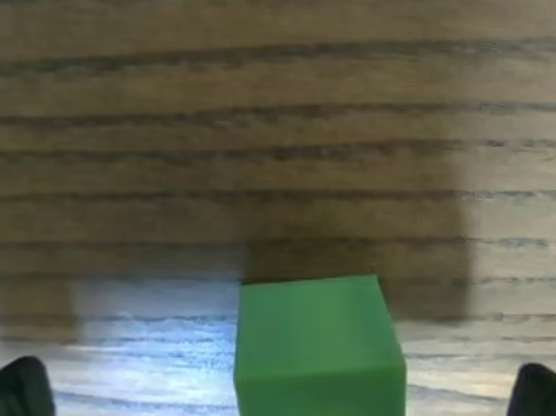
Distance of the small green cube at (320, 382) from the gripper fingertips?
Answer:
12 mm away.
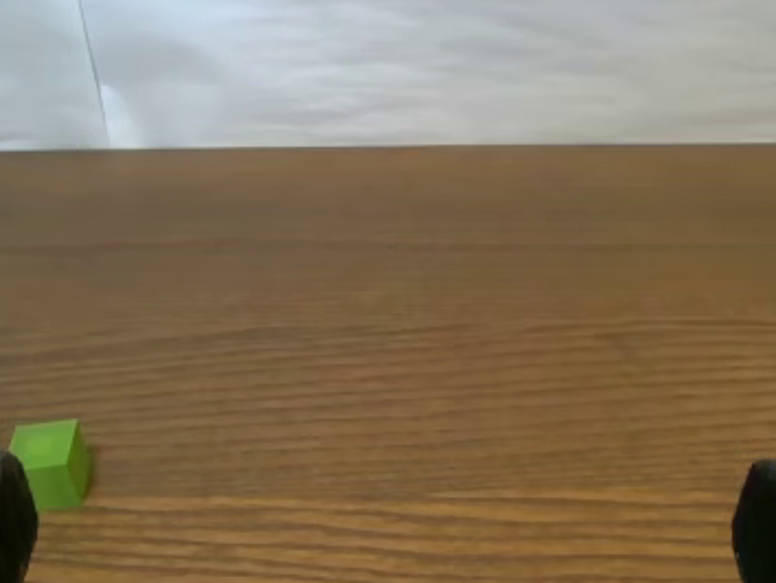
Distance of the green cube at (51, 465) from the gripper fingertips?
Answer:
243 mm away.
